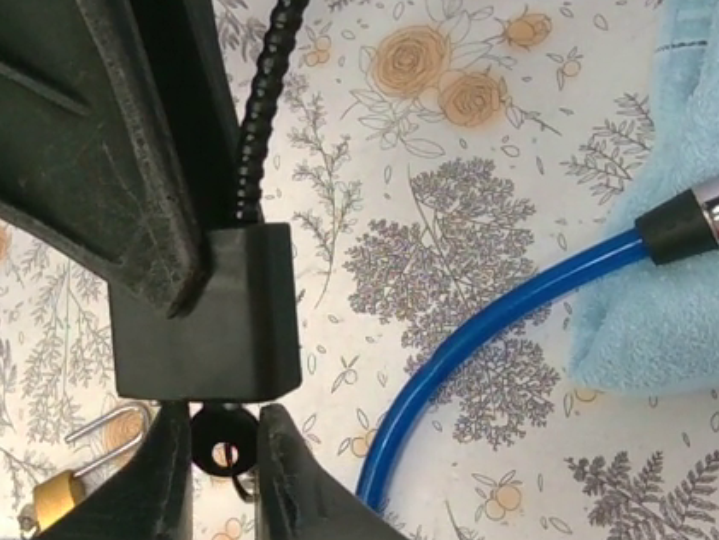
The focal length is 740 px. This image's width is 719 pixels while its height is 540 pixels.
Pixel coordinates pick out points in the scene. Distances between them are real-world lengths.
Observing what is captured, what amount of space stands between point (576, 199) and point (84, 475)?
0.928ft

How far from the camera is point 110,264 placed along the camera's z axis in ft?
0.403

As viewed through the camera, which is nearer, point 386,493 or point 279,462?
point 279,462

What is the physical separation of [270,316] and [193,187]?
1.06 inches

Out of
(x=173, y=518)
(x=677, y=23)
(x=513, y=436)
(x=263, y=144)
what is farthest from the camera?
(x=677, y=23)

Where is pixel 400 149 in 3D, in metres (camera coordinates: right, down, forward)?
(0.018, -0.058, 0.373)

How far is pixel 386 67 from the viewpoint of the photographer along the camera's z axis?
389mm

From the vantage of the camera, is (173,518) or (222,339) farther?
(222,339)

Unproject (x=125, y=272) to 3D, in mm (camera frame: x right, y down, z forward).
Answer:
(-40, 0, 122)

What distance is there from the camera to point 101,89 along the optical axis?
11.9 cm

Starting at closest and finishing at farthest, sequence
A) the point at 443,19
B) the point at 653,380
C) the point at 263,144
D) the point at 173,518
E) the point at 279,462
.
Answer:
the point at 173,518, the point at 279,462, the point at 263,144, the point at 653,380, the point at 443,19

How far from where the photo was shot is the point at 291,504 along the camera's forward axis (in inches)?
3.52

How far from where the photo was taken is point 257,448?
0.431ft

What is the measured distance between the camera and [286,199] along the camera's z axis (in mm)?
387

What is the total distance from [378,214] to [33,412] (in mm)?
229

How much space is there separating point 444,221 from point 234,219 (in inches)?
9.20

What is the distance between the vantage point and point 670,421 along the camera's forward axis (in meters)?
0.300

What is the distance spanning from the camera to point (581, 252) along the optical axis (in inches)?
12.20

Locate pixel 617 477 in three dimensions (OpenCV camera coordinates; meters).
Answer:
(0.098, 0.081, 0.300)

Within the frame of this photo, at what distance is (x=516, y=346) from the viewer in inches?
12.85

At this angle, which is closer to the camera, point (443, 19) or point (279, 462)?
point (279, 462)

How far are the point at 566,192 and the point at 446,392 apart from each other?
3.93 inches
